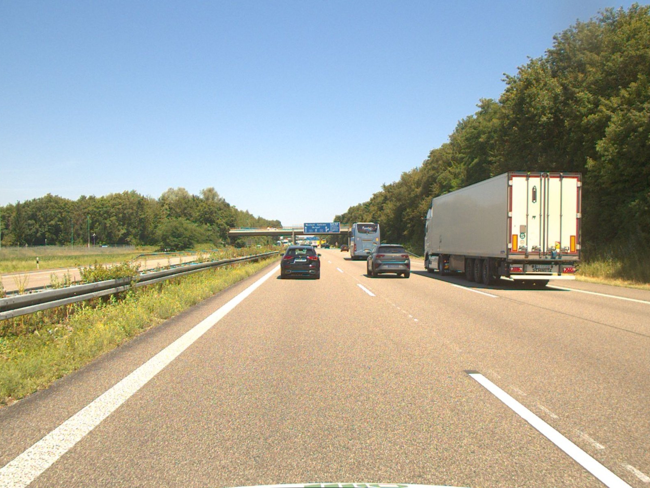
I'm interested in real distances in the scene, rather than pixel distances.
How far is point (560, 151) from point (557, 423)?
42.9 m

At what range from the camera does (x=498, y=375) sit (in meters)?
7.82

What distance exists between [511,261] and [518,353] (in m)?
15.6

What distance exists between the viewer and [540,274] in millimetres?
25126

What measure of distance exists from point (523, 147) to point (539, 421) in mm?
46616

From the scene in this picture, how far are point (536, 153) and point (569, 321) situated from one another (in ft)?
122

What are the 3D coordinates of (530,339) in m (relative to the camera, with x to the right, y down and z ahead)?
(3.38, 1.49, 10.77)

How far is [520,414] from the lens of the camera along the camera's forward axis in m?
6.04

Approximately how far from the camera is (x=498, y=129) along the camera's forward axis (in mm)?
62373

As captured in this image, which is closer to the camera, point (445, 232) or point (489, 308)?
point (489, 308)

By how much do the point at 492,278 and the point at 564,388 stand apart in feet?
61.0

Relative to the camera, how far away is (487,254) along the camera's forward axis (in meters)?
25.6

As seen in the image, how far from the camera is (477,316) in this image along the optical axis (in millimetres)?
14373

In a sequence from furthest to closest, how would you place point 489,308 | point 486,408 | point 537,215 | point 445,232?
point 445,232 → point 537,215 → point 489,308 → point 486,408

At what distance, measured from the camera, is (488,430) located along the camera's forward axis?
5503 millimetres

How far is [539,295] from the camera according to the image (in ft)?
67.1

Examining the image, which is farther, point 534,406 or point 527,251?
point 527,251

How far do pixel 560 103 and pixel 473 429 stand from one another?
44.0 meters

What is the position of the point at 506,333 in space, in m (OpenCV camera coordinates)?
(3.23, 1.51, 11.68)

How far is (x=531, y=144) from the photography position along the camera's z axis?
48.6 meters

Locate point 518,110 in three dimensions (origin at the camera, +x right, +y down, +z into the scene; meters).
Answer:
(14.70, -9.61, 49.81)

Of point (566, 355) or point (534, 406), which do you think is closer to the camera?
point (534, 406)

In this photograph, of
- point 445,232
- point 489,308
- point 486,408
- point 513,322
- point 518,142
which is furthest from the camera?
point 518,142
